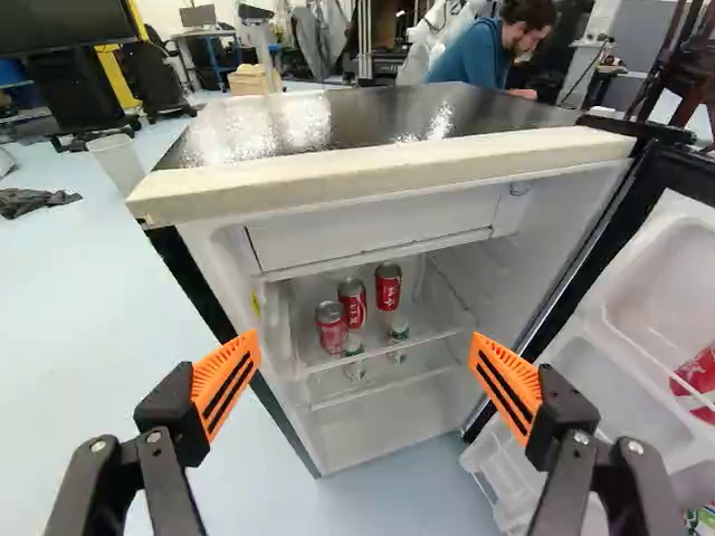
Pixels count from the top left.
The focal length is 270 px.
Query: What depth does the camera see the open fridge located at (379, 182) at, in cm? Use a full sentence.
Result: From the lens, the open fridge located at (379, 182) is about 20.6 cm away.
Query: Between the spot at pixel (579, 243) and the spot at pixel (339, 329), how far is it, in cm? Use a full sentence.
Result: A string stretched from the spot at pixel (339, 329) to the spot at pixel (579, 243) would measure 38.2 cm.
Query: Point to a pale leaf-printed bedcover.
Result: There isn't a pale leaf-printed bedcover in this view.
